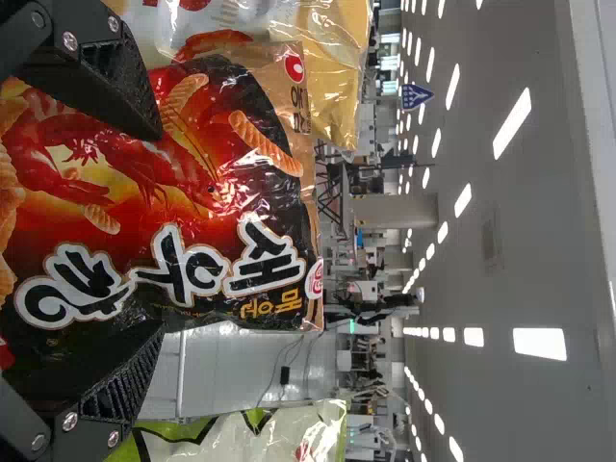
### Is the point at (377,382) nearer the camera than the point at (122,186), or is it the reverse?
The point at (122,186).

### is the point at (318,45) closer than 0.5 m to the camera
Yes.

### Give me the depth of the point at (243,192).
Approx. 0.184 m.

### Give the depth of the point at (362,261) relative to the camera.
Approx. 6.132 m.

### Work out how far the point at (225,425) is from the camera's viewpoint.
Approx. 0.206 m.

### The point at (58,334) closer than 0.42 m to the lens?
Yes.

